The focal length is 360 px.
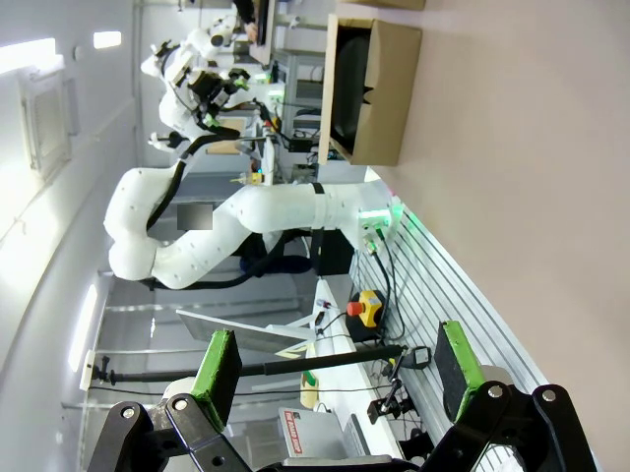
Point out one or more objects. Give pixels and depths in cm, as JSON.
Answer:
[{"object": "box", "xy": [380, 93], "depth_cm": 51.5}]

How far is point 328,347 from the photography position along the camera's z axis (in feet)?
3.426

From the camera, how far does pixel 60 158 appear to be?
253.3 cm

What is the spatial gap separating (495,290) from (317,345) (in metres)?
0.829

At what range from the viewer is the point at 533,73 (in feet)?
0.966

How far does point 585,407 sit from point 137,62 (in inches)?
231.83

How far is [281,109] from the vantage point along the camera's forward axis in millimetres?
2148

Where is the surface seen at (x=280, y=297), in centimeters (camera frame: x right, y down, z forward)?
(-39.9, 64.0, 420.2)

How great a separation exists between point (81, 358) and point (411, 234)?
126.45 inches

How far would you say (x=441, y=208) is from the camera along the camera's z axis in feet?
1.599

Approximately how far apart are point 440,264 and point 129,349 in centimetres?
347.7

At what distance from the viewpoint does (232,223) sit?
0.821m

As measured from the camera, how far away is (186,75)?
728mm

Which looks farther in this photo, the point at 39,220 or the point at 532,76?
the point at 39,220

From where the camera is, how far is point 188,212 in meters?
0.805

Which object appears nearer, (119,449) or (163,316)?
(119,449)

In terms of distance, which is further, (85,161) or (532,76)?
(85,161)

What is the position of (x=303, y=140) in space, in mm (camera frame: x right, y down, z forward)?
(-66, -679, 2292)
